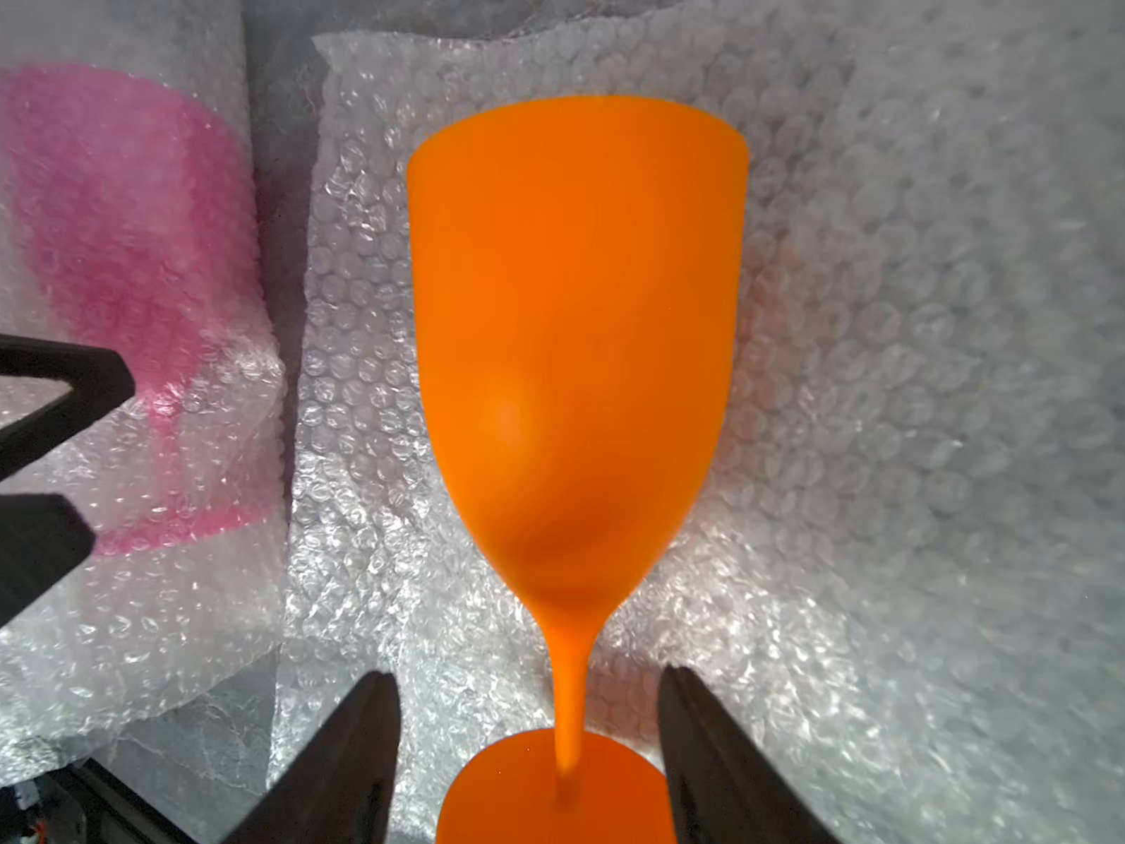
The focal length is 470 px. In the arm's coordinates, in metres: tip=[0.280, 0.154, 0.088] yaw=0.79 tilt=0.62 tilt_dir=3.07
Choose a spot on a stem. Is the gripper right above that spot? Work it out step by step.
Stem: pixel (568, 698)
Spot straight below the gripper: (560, 660)
Gap right in the image ~ 0.001 m
Gap up in the image ~ -0.010 m
Image right, in the arm's axes = (cos(yaw), sin(yaw)) = (cos(0.79), sin(0.79)) = (0.704, 0.710)
Image up, in the arm's axes = (-sin(yaw), cos(yaw)) = (-0.710, 0.704)
Move = gap right * image right + gap up * image up = 0.001 * (0.704, 0.710) + (-0.010) * (-0.710, 0.704) = (0.008, -0.006) m
Target = tip + move = (0.280, 0.154) + (0.008, -0.006) = (0.288, 0.148) m
Distance to move = sqrt(0.008**2 + (-0.006)**2) = 0.010 m
Lined up (within 0.02 m)? 0.010 < 0.02, so yes
